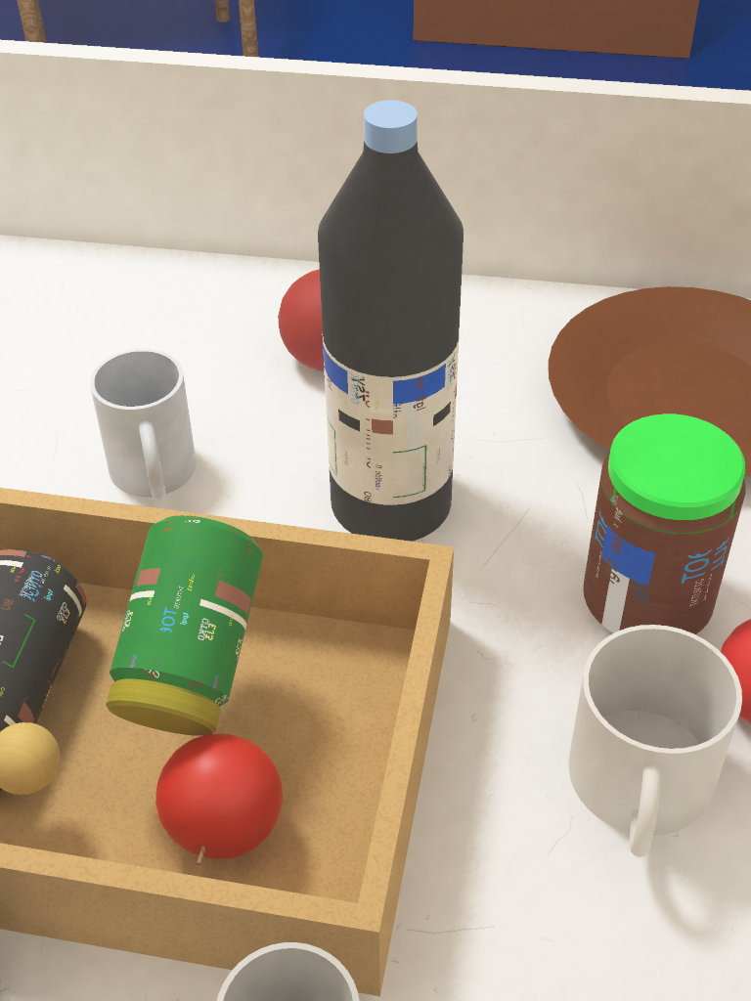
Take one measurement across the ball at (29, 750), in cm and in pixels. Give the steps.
Real size ≈ 3.8 cm
Endpoints: (29, 723), (29, 793)
Size in the image = 793 - 723 = 70 px
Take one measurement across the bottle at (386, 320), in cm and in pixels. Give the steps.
Real size ≈ 8.5 cm
Endpoints: (322, 320), (459, 320)
Size in the image = 459 - 322 = 137 px
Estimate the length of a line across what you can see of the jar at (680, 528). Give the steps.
Real size ≈ 8.4 cm
Endpoints: (595, 515), (733, 537)
Size in the image = √((733 - 595)² + (537 - 515)²) = 140 px
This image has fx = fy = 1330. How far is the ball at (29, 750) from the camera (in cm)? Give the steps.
Distance = focal length · real size / size in the image = 1330 · 3.8 / 70 = 72.2 cm
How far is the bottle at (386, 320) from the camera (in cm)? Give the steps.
Distance = focal length · real size / size in the image = 1330 · 8.5 / 137 = 82.5 cm
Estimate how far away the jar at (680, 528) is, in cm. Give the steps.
Distance = focal length · real size / size in the image = 1330 · 8.4 / 140 = 79.8 cm
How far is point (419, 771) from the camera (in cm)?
78.5
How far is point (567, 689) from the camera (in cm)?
85.2
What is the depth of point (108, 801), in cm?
79.6
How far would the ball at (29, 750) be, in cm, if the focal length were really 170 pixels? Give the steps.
Distance = focal length · real size / size in the image = 170 · 3.8 / 70 = 9.2 cm
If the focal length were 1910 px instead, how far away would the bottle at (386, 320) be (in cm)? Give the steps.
Distance = focal length · real size / size in the image = 1910 · 8.5 / 137 = 118.5 cm
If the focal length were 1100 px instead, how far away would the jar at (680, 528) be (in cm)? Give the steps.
Distance = focal length · real size / size in the image = 1100 · 8.4 / 140 = 66.0 cm
